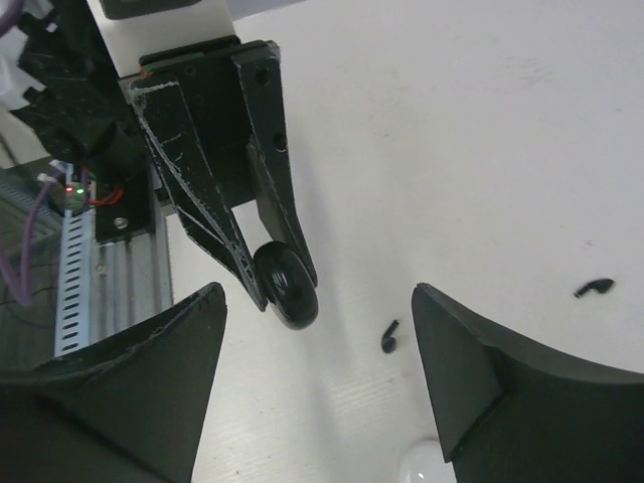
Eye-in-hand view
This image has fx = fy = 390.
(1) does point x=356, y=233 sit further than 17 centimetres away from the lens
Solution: yep
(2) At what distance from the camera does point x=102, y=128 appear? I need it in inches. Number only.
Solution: 15.5
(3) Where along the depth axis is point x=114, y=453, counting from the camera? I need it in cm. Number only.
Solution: 7.0
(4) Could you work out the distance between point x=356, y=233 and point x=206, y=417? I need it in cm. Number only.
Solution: 22.5
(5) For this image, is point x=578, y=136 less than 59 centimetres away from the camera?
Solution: yep
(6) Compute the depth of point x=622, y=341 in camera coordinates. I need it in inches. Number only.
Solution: 13.1
